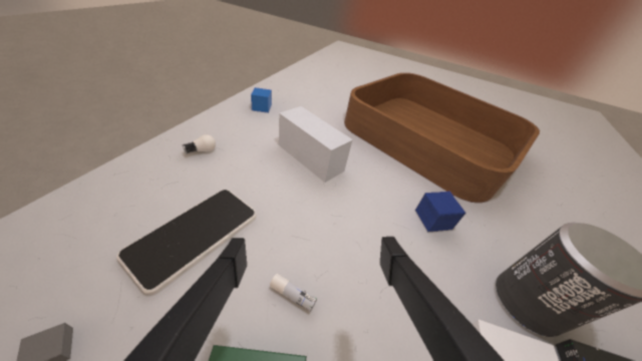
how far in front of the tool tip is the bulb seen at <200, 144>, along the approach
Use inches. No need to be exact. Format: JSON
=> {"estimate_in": 10}
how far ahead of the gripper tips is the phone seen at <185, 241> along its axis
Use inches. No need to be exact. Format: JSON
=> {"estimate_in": 4}
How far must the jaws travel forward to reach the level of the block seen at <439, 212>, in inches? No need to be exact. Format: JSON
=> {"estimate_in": 6}
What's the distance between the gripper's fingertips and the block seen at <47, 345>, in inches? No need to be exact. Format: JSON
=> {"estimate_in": 9}
